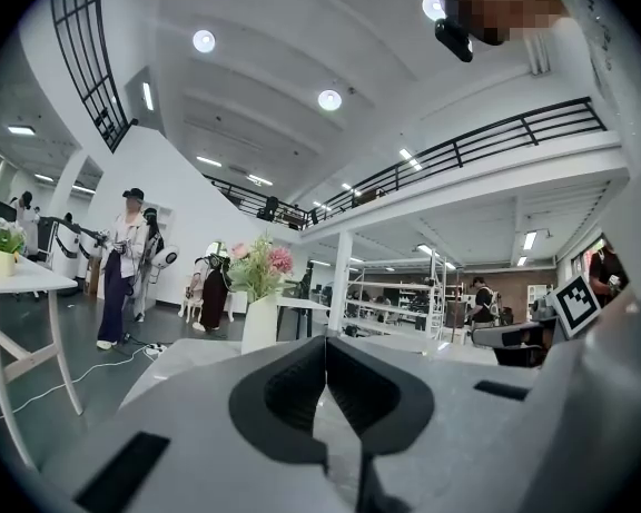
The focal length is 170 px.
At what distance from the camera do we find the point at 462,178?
179.8 centimetres

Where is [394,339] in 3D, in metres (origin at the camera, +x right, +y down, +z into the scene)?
(0.385, 0.436, 0.782)

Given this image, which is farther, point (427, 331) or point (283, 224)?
point (283, 224)

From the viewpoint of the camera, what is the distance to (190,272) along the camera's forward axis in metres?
2.623

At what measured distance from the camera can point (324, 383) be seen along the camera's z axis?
0.095 meters

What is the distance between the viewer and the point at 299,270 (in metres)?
5.436

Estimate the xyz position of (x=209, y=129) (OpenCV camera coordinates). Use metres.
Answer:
(-3.374, -3.881, 3.850)

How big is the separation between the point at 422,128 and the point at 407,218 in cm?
239.2

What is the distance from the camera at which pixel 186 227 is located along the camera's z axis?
2.595 m

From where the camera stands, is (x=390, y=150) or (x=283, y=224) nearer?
(x=390, y=150)

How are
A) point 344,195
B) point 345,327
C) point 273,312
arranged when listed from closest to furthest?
point 273,312, point 345,327, point 344,195

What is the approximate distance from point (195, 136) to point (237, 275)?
651.0 cm

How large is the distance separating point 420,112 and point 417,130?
41.9 cm

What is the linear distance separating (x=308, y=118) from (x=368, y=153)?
6.286 feet

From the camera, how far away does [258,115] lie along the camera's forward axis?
12.072ft

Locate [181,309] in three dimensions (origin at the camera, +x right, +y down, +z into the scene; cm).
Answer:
(-231.2, 89.2, 227.1)

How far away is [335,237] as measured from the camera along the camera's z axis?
14.089 ft

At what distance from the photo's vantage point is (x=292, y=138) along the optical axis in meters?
4.410

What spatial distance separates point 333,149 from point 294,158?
54.27 inches

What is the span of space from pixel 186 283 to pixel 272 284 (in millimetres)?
3210

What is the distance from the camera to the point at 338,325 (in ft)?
10.718

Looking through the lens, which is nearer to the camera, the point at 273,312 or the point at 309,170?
the point at 273,312

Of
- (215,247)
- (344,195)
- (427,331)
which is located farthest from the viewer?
(344,195)
